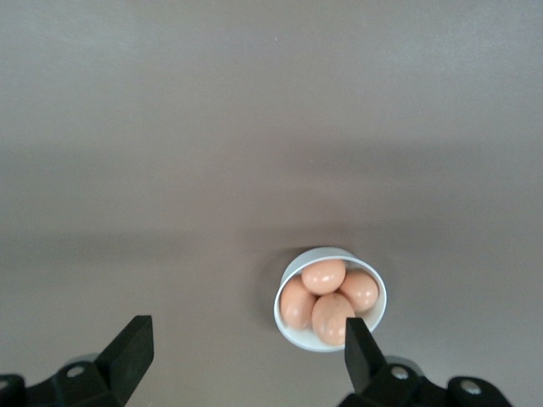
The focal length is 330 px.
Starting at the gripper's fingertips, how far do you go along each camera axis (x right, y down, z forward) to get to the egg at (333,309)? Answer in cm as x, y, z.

(7.1, 4.6, 16.8)

